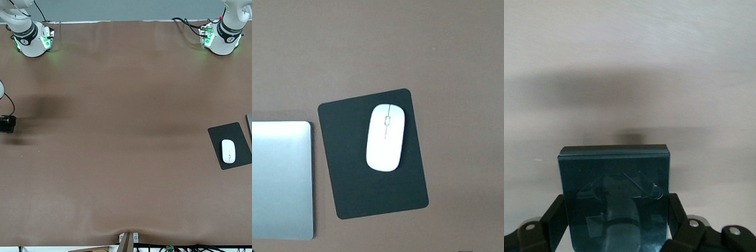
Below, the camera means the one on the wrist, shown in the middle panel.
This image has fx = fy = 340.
Please work out how wide the mouse at 384,138 is.
A. 5.8 centimeters B. 11.1 centimeters
Answer:
A.
Report the longest visible dimension of the mouse at 384,138.
A. 24.1 centimeters B. 11.2 centimeters C. 51.8 centimeters
Answer:
B.
How far is the mouse at 384,138 from me, looking through this camera?
A. 28.0 centimeters B. 40.1 centimeters C. 82.4 centimeters D. 57.5 centimeters
Answer:
D.
